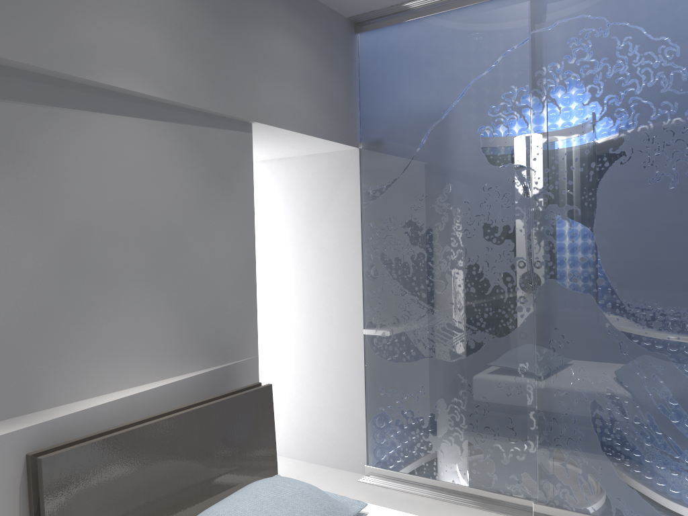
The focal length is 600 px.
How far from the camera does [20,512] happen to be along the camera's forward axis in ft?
5.72

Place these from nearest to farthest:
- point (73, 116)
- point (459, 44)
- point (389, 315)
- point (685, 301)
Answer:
point (73, 116)
point (685, 301)
point (459, 44)
point (389, 315)

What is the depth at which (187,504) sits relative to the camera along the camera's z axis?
2.15 m

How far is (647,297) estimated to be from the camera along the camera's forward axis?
2736 millimetres

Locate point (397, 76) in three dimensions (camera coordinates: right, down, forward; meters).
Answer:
(0.31, -1.05, 3.43)

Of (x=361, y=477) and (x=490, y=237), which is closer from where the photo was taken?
(x=490, y=237)

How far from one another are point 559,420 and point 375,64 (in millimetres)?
2205

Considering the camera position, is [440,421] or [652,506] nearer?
[652,506]

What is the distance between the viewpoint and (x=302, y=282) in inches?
153

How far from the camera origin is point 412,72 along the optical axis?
11.1 ft

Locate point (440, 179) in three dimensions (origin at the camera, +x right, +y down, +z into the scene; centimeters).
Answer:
(53, -44, 330)

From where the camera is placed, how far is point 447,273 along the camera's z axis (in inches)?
130

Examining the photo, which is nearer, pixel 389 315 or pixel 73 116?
pixel 73 116

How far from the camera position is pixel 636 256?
9.04 ft

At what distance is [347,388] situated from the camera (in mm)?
3714

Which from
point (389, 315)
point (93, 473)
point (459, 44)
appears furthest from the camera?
point (389, 315)

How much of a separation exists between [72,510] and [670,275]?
8.36 feet

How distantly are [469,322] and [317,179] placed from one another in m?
1.32

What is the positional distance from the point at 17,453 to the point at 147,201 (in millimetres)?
986

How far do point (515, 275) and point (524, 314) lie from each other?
202 mm

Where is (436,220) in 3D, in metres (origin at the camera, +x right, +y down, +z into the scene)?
(0.52, -0.21, 3.32)

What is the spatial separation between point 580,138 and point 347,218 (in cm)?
141

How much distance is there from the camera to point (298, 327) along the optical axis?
12.8 ft
